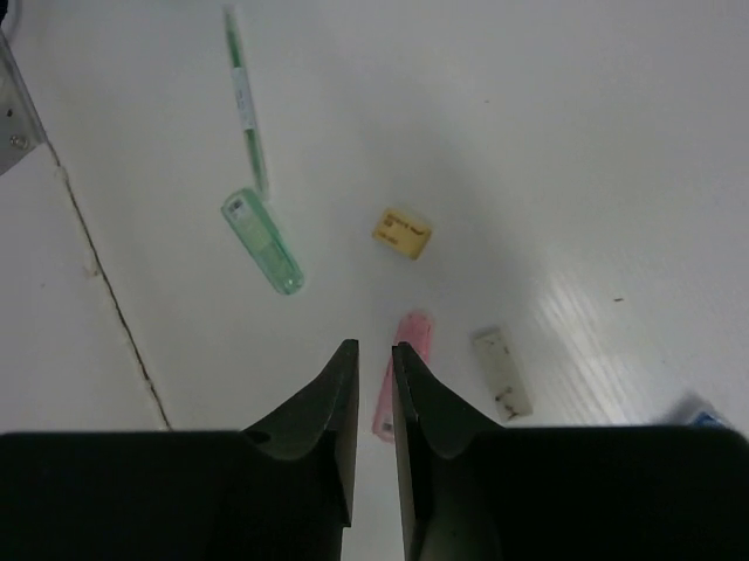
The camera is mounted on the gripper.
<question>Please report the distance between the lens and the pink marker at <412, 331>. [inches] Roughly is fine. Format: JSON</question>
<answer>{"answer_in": 12}</answer>
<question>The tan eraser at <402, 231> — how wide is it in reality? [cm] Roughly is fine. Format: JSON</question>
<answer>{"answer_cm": 4}</answer>
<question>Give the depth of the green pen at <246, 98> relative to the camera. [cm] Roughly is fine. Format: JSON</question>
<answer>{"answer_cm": 34}</answer>
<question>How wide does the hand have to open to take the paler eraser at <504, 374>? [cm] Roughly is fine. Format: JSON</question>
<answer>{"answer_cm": 2}</answer>
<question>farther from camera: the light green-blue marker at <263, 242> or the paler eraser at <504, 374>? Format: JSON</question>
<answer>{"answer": "light green-blue marker"}</answer>
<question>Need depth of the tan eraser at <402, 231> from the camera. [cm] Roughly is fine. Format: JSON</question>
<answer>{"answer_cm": 30}</answer>
